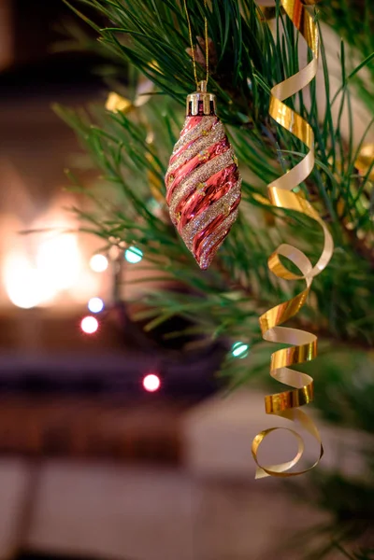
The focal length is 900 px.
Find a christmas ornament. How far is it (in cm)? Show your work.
Location: (203, 180)
Edge pixels: (203, 81), (203, 268)
Span in the image = 268 - 81 = 187 px
Physical span ≈ 9.4 cm
Depth = focal length × physical span / span in the image = 900 × 9.4 / 187 = 45.2 cm
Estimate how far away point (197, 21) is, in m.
0.470
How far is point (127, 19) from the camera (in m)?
0.470
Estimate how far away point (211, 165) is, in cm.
44.7
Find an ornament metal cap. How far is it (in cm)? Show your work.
Location: (201, 102)
Edge pixels: (194, 116), (206, 81)
Span in the image = √((206 - 194)² + (116 - 81)²) = 37 px
Physical span ≈ 1.8 cm
Depth = focal length × physical span / span in the image = 900 × 1.8 / 37 = 43.8 cm
